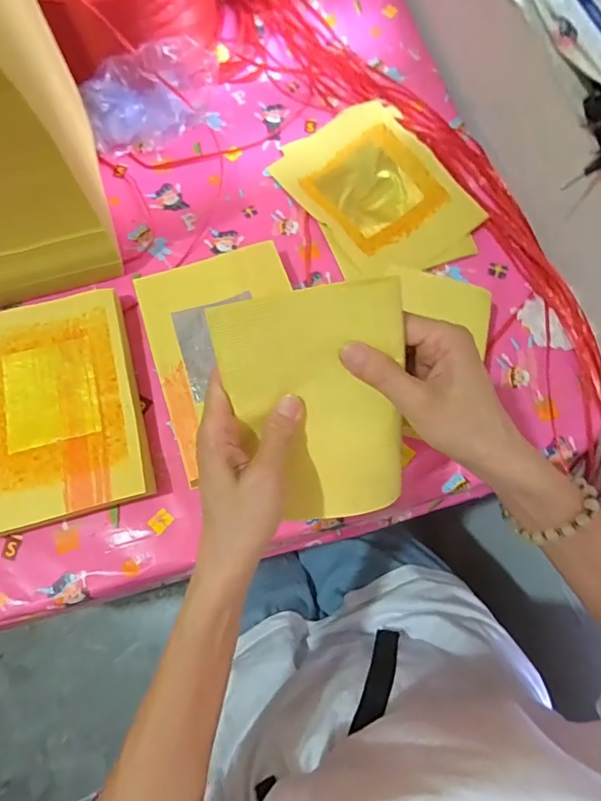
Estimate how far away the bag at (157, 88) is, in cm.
59.7
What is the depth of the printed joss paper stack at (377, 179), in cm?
56.9
